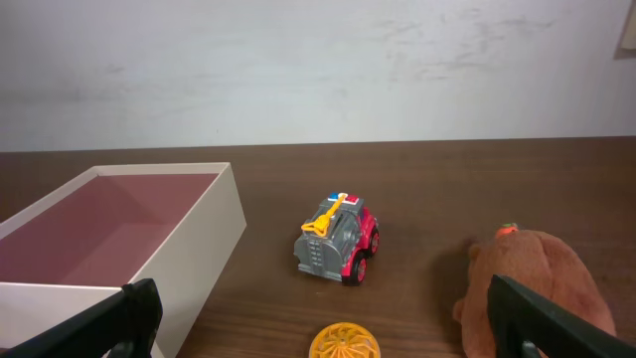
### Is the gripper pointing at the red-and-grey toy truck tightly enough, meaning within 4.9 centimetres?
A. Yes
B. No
B. No

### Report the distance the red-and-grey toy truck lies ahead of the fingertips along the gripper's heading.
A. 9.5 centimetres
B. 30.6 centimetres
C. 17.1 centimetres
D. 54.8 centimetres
C. 17.1 centimetres

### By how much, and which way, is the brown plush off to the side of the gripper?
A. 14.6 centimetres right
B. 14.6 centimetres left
A. 14.6 centimetres right

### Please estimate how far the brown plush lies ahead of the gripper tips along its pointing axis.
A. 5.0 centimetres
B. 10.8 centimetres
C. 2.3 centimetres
B. 10.8 centimetres

